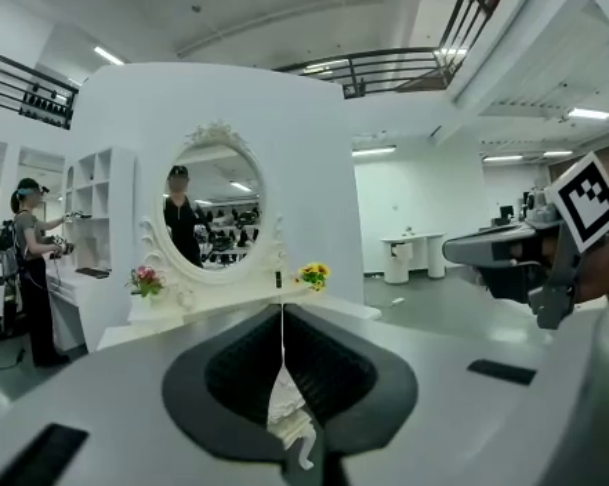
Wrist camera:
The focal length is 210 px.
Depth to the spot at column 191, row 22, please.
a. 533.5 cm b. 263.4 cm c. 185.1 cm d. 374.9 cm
b
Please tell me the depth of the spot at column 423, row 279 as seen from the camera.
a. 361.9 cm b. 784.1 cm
a
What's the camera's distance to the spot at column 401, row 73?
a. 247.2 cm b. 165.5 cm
a
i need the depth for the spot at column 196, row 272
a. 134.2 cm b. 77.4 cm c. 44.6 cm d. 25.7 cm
b
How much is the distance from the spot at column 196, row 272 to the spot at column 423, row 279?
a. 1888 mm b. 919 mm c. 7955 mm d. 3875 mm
d
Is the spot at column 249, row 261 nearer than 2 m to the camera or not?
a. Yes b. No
a
